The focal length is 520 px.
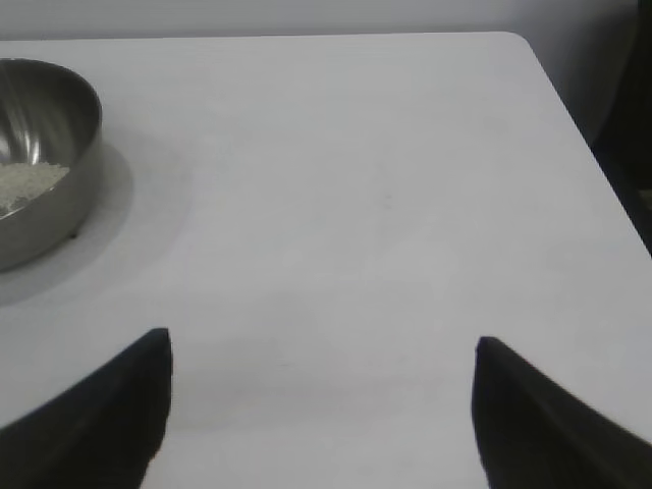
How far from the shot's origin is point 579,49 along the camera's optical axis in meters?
0.732

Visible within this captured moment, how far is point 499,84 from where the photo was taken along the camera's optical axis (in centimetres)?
60.0

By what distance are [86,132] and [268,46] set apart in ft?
0.938

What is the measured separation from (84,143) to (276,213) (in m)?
0.179

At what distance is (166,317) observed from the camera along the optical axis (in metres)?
0.395

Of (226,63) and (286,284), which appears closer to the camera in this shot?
(286,284)

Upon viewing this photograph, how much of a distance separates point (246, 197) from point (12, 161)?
221 mm

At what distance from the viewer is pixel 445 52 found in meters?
0.646

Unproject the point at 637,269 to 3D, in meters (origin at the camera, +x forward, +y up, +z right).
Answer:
(0.423, -0.029, 0.247)

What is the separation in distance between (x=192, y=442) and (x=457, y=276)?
9.05 inches

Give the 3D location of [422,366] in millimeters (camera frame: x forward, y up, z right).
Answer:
(367, -93, 65)

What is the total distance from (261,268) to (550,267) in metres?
0.234

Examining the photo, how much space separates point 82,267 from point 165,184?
0.108 meters

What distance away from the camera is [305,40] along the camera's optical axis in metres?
0.671

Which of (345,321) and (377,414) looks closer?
(377,414)

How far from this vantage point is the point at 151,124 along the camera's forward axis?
0.553m

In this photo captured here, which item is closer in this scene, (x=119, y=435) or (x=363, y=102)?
(x=119, y=435)

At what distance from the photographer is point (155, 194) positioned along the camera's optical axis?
19.03 inches

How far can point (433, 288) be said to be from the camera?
41.1cm

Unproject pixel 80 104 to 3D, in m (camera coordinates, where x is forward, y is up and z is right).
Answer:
(0.459, 0.112, -0.216)

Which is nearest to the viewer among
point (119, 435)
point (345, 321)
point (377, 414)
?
point (119, 435)

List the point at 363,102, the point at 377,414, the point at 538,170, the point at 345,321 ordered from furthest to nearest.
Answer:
the point at 363,102 > the point at 538,170 > the point at 345,321 > the point at 377,414

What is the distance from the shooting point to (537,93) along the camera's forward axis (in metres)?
0.587
